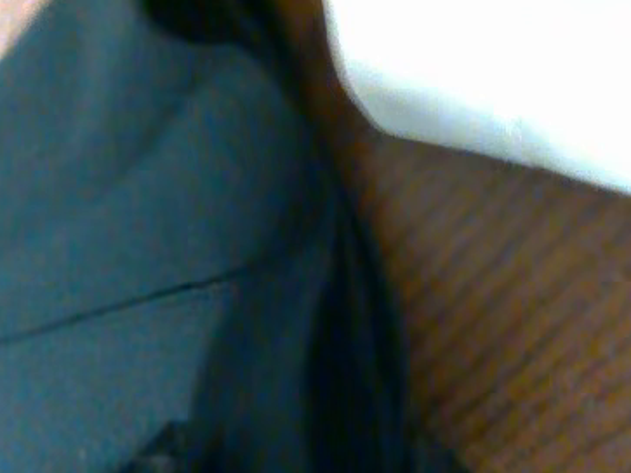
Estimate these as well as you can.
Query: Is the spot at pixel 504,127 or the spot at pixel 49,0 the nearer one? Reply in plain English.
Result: It looks like the spot at pixel 504,127 is nearer.
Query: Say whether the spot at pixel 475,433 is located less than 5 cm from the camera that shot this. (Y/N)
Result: N.
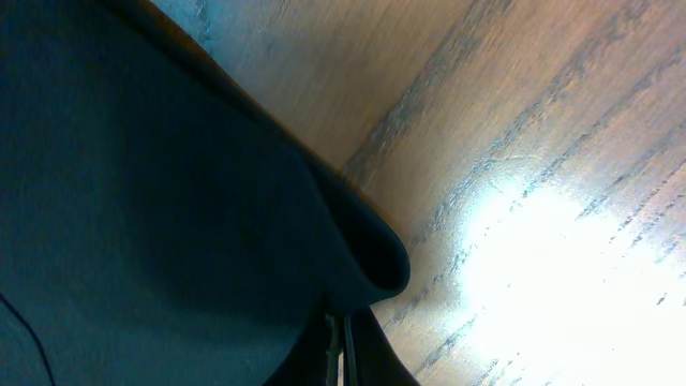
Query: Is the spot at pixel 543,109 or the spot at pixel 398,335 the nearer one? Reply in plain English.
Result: It looks like the spot at pixel 543,109 is nearer.
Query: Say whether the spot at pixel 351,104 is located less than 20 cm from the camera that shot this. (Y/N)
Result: Y.
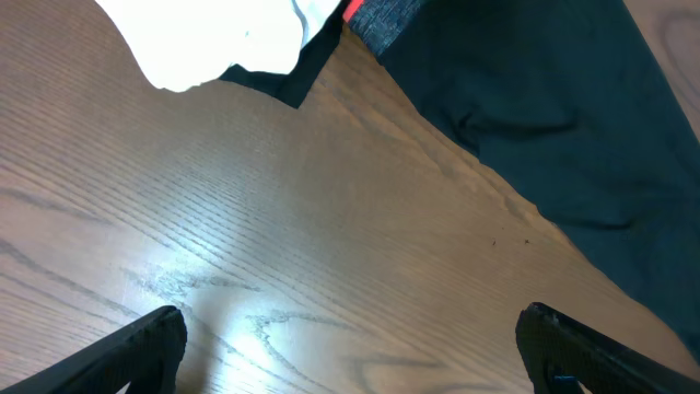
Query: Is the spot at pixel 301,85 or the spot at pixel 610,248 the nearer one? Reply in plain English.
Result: It looks like the spot at pixel 301,85 is nearer.
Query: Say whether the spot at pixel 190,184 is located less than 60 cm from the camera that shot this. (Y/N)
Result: Y.
